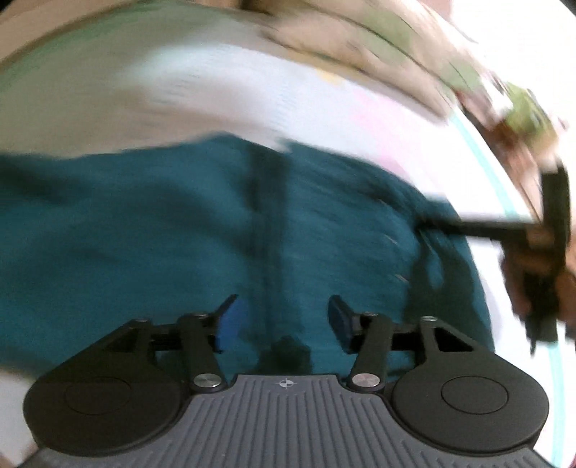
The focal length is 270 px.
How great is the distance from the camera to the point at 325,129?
30.9 centimetres

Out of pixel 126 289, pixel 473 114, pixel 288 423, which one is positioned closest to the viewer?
pixel 288 423

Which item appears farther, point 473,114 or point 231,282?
point 473,114

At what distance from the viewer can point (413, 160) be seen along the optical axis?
35.6 centimetres

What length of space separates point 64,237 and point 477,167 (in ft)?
2.328

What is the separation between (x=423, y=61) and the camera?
529 millimetres

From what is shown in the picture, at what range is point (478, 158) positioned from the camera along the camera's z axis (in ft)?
1.754

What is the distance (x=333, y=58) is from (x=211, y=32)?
0.297m

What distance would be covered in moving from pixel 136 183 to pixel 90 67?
284mm

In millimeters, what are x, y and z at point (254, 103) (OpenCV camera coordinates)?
(-37, -171, 294)

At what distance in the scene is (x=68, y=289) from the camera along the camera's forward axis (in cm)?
12.2

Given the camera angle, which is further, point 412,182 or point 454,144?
point 454,144

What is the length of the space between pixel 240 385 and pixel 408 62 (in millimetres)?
780

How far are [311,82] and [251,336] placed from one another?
41.2 centimetres

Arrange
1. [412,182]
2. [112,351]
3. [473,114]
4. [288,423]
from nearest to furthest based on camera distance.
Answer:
[288,423]
[112,351]
[412,182]
[473,114]

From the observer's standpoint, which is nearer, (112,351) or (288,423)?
(288,423)

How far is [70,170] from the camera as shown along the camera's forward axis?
158 mm

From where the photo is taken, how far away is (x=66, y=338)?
0.108 m

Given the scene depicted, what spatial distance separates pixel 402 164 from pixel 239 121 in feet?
0.722

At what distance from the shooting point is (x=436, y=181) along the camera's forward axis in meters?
0.348

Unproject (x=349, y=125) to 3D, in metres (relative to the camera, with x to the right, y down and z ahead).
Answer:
(0.089, -0.163, 0.340)

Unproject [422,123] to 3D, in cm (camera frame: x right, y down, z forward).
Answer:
(29.1, -25.7, 48.0)

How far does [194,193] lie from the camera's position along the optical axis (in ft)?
0.573
